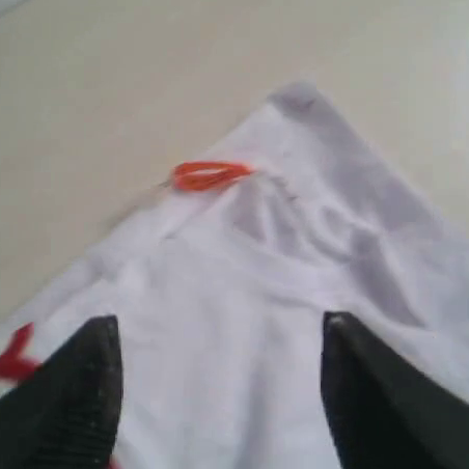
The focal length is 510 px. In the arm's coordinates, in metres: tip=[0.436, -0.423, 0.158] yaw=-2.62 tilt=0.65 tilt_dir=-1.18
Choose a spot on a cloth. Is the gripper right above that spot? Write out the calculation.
Cloth: pixel (220, 282)
Where the gripper would land: (188, 358)
Error right in the picture ≈ 0.018 m
Error up in the picture ≈ 0.042 m
Picture right, in the arm's axes = (cos(yaw), sin(yaw)) = (cos(-2.62), sin(-2.62)) = (-0.867, -0.498)
Picture up, in the arm's axes = (-sin(yaw), cos(yaw)) = (0.498, -0.867)
Move = error right · picture right + error up · picture up = 0.018 · (-0.867, -0.498) + 0.042 · (0.498, -0.867) = (0.005, -0.045) m
Target = tip + move = (0.436, -0.423) + (0.005, -0.045) = (0.441, -0.468) m
Distance to move = √(0.005² + (-0.045)²) = 0.045 m
Lined up (within 0.02 m)? 0.045 ≥ 0.02, so no
